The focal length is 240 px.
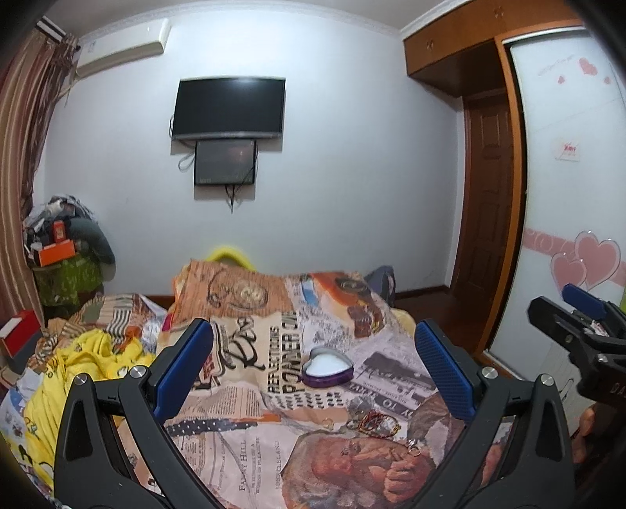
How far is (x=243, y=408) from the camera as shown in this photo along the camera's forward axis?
30.3 centimetres

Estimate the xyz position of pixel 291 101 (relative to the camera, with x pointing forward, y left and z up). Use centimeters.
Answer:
(143.7, 15.3, 105.4)

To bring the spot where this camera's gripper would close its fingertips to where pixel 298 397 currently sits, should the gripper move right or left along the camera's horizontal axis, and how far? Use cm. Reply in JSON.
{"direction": "left", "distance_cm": 2.7}

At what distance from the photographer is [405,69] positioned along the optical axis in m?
1.583

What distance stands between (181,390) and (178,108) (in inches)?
66.43

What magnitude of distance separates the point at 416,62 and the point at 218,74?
5.236 ft

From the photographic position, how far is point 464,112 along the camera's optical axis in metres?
1.744

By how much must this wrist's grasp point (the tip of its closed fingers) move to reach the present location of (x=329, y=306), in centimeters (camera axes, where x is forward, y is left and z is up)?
(71.4, -5.7, -15.9)

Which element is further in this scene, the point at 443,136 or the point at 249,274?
the point at 443,136

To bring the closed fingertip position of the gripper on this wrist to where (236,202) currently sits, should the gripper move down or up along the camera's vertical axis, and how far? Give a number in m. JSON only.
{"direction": "up", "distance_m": 0.369}

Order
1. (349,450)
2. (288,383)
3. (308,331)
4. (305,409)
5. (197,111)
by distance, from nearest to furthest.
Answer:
(349,450), (305,409), (288,383), (308,331), (197,111)

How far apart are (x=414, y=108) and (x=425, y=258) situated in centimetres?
138.7

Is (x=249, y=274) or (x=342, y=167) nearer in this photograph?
(x=249, y=274)

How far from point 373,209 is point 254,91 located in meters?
1.233

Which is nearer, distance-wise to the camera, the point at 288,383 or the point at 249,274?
the point at 288,383

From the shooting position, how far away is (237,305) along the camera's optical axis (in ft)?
2.385

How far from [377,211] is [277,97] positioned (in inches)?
44.65

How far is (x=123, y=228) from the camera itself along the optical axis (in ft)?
4.265

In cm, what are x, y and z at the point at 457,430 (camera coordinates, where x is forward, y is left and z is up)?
(25.2, -22.9, -28.3)

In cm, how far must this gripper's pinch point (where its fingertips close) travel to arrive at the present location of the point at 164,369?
8.3

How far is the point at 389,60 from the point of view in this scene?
1.523m

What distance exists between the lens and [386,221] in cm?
188.0

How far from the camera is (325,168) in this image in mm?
1630

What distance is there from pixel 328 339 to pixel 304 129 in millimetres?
1435

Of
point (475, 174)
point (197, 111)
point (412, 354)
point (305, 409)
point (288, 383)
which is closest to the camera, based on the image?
point (305, 409)

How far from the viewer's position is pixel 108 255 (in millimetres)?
1249

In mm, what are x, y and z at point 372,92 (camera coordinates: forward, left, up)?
(1570, -466, 1268)
